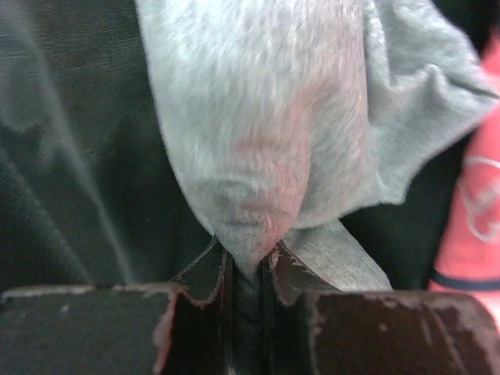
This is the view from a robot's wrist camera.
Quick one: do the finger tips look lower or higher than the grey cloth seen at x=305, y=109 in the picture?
lower
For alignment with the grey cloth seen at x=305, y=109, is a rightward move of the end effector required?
yep
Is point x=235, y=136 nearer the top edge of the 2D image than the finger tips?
yep
